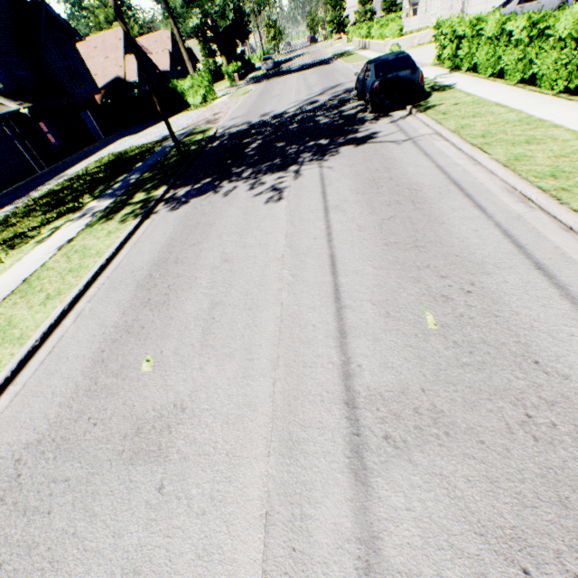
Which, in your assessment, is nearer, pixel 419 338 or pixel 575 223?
pixel 419 338

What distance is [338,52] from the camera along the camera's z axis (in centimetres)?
3703

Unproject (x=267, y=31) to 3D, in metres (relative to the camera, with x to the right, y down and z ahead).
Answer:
(-4.45, -54.03, 60.56)

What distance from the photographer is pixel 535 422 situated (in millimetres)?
2582

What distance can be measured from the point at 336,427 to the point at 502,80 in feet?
45.3

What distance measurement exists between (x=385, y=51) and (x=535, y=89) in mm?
21297

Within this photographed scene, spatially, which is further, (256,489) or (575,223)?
(575,223)

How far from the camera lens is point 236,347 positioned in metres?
4.03

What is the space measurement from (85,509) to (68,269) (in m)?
5.86

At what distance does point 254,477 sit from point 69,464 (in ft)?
7.32

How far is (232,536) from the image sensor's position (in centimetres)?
246

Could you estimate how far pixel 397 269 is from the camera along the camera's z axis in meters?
4.46

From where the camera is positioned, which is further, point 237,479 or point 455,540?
point 237,479

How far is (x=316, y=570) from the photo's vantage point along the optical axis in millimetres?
2180

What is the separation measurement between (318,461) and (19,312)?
6725 mm

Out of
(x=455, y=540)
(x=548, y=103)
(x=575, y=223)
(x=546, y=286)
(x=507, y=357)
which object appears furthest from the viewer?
(x=548, y=103)

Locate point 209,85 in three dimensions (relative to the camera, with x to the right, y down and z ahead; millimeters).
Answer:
(-7417, -19115, 27125)

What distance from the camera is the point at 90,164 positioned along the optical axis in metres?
17.7

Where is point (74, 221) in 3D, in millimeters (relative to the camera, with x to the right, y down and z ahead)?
(-7161, -2246, 9648)

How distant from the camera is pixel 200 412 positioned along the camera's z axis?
341cm

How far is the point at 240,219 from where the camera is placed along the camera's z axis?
23.3 feet

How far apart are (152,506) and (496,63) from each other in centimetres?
1562

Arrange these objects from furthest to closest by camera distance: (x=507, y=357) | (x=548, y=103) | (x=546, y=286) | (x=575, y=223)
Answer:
(x=548, y=103) > (x=575, y=223) > (x=546, y=286) > (x=507, y=357)
